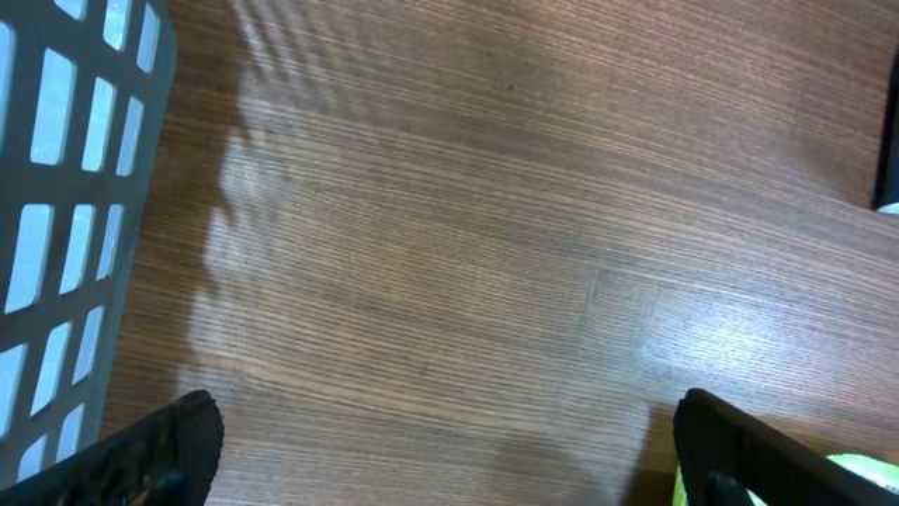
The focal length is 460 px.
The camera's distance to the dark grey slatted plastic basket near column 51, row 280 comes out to 140 mm.
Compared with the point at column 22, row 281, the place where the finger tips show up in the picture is lower.
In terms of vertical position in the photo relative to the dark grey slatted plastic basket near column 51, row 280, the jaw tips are further down.
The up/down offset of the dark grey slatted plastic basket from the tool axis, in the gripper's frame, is 3 mm up.
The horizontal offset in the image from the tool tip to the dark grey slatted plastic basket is 123 mm to the left.
